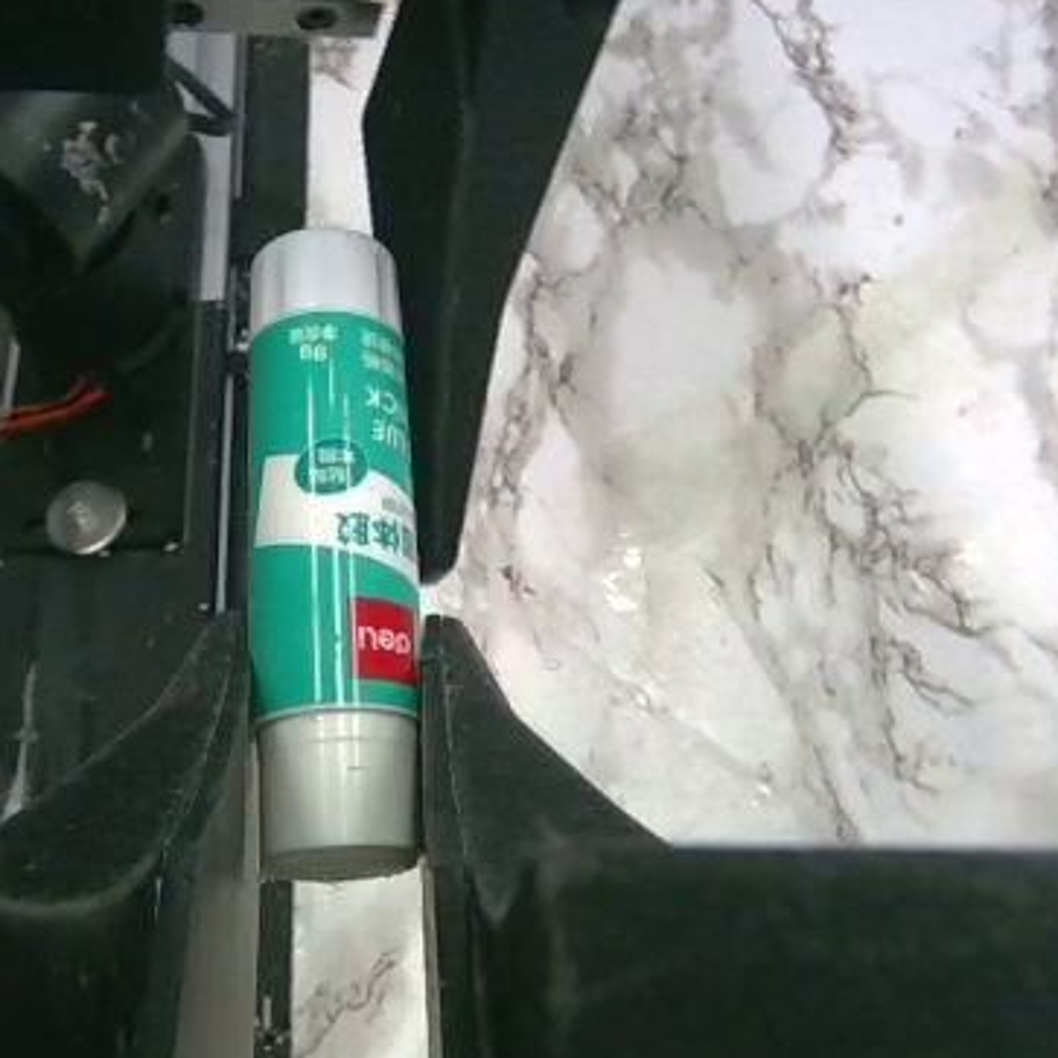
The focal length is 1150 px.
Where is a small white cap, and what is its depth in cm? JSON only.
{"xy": [339, 770], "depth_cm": 11.2}
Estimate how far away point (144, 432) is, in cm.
43.5
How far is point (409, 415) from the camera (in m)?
0.151
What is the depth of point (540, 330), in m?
0.444
